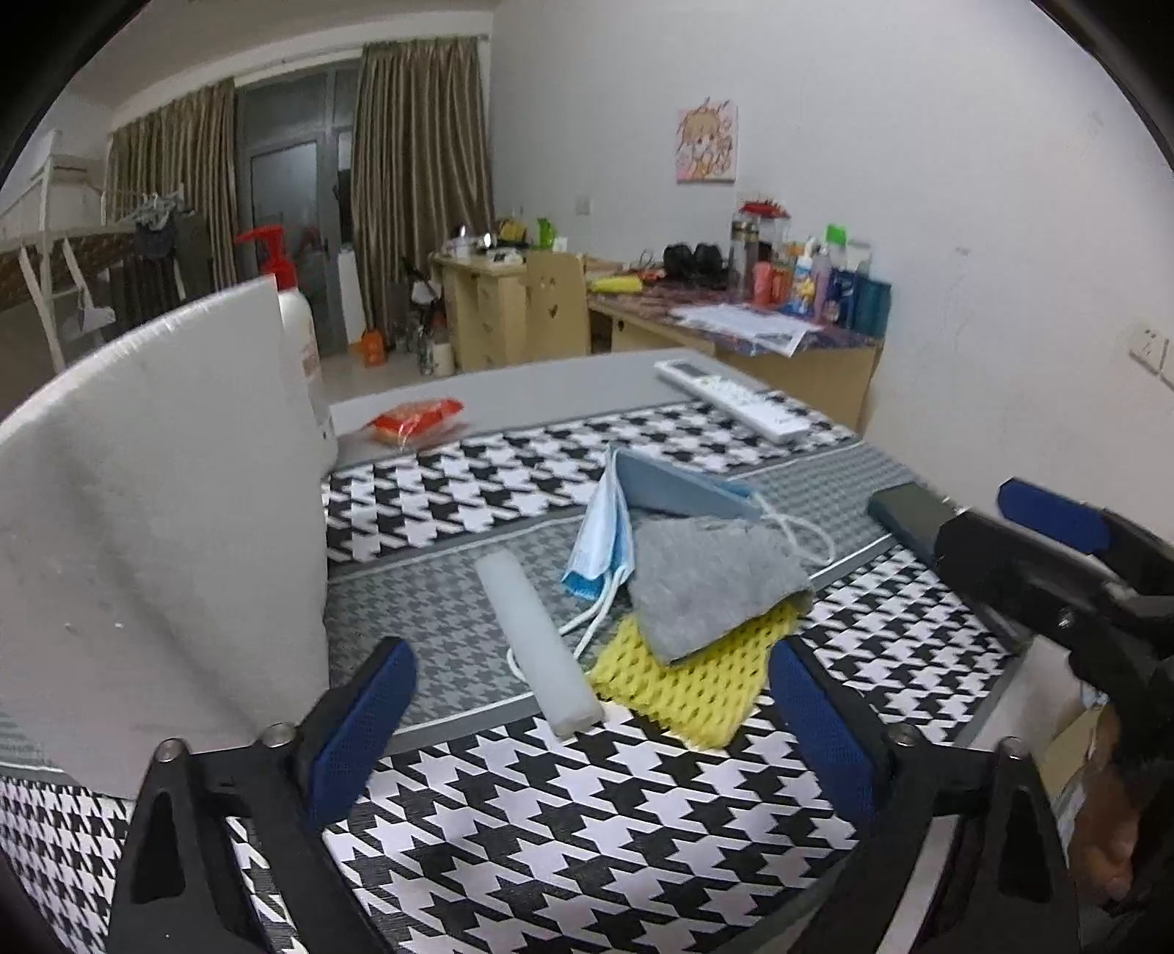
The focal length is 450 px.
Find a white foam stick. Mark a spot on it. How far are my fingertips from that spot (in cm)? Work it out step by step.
Where the fingertips would meet: pixel (589, 629), depth: about 13.1 cm
White foam stick: pixel (569, 704), depth: about 16.2 cm
Ahead = object depth - fingertip depth = 16.2 - 13.1 = 3.1 cm
Right of the fingertips: about -0.8 cm
Down from the fingertips: about 3.9 cm
Total distance = sqrt(ahead^2 + right^2 + down^2) = sqrt(3.1^2 + (-0.8)^2 + 3.9^2) = 5.0 cm
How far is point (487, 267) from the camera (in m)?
1.66
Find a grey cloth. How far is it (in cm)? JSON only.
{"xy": [706, 574], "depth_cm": 19.3}
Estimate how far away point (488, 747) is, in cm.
15.6
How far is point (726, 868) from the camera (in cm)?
11.6
